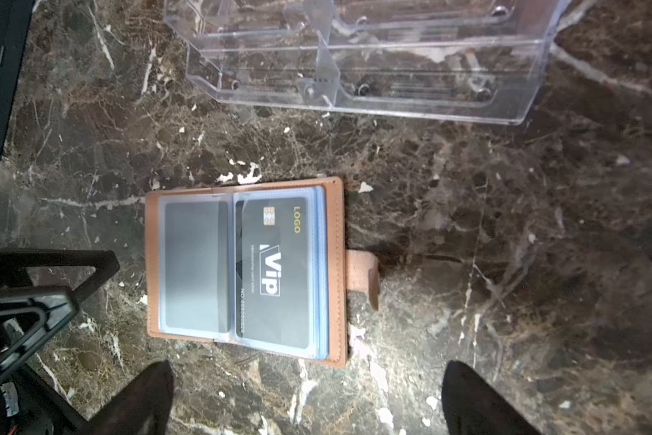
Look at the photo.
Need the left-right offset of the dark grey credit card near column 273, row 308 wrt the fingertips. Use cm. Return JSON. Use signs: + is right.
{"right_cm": -2.1}
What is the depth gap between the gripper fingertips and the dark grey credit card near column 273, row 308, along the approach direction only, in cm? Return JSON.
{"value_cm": 8.2}
